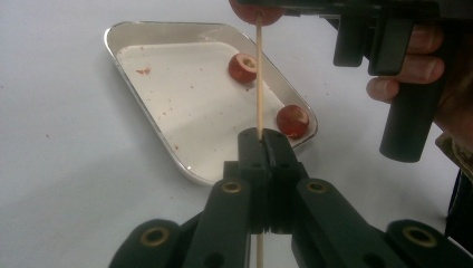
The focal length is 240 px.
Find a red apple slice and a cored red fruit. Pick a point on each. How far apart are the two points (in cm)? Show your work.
Red apple slice: at (242, 64), depth ≈ 22.2 cm
Cored red fruit: at (291, 117), depth ≈ 21.3 cm
Difference across the image ≈ 6.6 cm
Depth difference = 22.2 - 21.3 = 0.9 cm
Distance = √(difference across the image² + depth difference²) = √(6.6² + 0.9²) = 6.7 cm
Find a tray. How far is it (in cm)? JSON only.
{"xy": [171, 56], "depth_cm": 21.1}
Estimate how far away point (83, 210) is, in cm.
12.0
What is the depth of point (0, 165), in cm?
11.5
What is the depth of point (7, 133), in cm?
12.4
